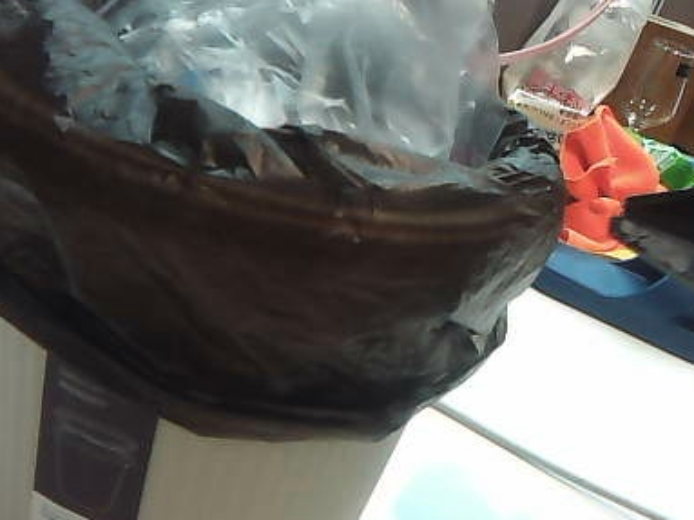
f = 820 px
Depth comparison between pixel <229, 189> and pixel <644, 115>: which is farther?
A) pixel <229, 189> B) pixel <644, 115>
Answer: B
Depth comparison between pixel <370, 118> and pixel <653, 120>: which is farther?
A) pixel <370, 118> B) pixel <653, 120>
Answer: B
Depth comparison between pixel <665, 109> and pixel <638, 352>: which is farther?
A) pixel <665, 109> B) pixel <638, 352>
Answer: A
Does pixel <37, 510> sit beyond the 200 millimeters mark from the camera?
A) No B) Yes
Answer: B
